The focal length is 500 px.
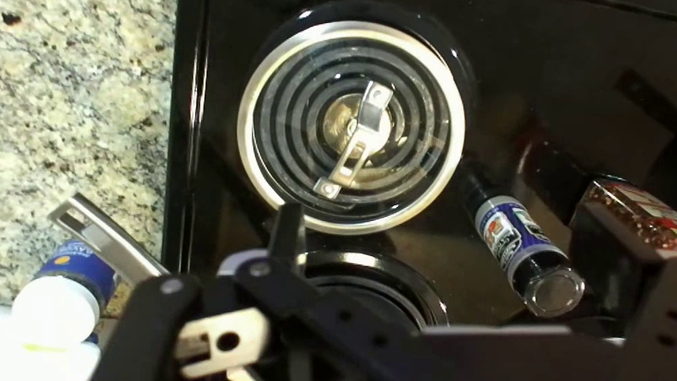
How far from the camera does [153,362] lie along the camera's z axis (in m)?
0.087

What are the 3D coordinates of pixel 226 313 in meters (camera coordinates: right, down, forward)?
(-0.025, 0.027, 0.111)

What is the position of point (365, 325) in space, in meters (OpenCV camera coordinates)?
(0.005, 0.024, 0.090)

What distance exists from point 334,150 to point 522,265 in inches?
6.54

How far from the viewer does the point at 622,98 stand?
15.99 inches

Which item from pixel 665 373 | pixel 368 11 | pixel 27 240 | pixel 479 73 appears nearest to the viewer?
pixel 665 373

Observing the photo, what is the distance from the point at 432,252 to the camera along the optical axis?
462 mm

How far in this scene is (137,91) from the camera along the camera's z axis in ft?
1.411

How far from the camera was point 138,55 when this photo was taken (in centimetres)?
41.7

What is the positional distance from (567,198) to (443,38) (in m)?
0.193

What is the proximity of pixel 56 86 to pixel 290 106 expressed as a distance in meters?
0.210

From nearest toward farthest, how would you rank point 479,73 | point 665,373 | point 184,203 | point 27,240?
point 665,373, point 479,73, point 184,203, point 27,240

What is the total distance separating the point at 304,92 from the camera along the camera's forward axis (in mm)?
375

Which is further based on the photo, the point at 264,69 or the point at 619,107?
the point at 619,107

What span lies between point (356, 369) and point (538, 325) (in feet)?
1.599

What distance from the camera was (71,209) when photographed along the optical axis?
290mm

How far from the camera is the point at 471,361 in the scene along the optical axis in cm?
8.9

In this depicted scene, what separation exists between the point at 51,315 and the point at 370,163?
299mm

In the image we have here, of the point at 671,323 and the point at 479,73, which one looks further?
the point at 479,73

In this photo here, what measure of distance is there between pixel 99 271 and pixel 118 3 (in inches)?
9.27

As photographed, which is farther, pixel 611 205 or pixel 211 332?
pixel 611 205

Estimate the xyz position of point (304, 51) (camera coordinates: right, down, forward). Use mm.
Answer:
(-25, -101, 359)

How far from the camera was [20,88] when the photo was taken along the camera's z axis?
1.394 feet
